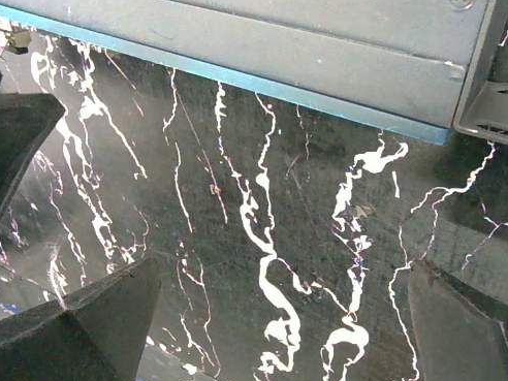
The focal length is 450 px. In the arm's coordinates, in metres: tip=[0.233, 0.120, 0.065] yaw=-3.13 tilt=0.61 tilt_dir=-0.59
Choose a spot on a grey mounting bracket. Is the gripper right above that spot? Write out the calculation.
Grey mounting bracket: at (501, 113)
Spot straight below the gripper: (347, 200)
Offset right in the image ≈ 0.055 m
Offset up in the image ≈ 0.055 m
Image right, in the arm's axes = (cos(yaw), sin(yaw)) = (cos(-3.13), sin(-3.13)) = (-1.000, -0.012)
Image up, in the arm's axes = (-sin(yaw), cos(yaw)) = (0.012, -1.000)
Move = offset right · image right + offset up · image up = 0.055 · (-1.000, -0.012) + 0.055 · (0.012, -1.000) = (-0.054, -0.056) m
New position = tip + move = (0.233, 0.120) + (-0.054, -0.056) = (0.179, 0.064) m
Distance to move = √((-0.054)² + (-0.056)²) = 0.078 m
Lined up (within 0.02 m)? 0.078 ≥ 0.02, so no
